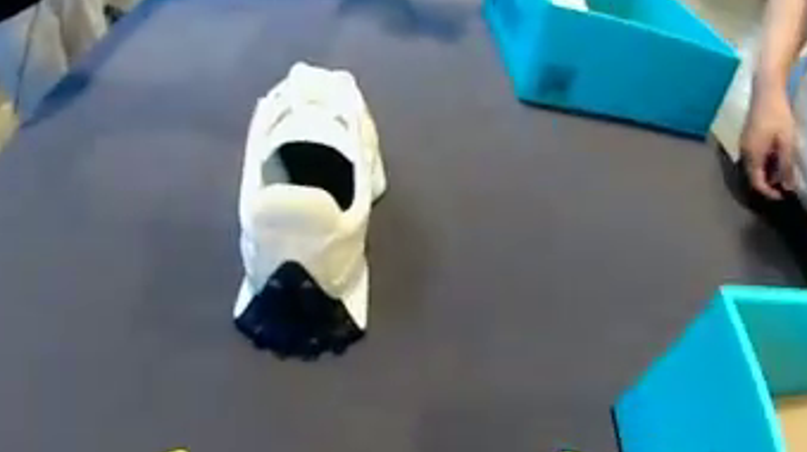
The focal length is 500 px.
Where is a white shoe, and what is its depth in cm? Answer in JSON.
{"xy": [324, 124], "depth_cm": 32.8}
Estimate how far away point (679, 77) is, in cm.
52.7
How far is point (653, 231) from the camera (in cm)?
45.6
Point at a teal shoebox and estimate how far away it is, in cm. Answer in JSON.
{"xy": [636, 58], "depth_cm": 51.6}
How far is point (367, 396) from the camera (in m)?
0.33
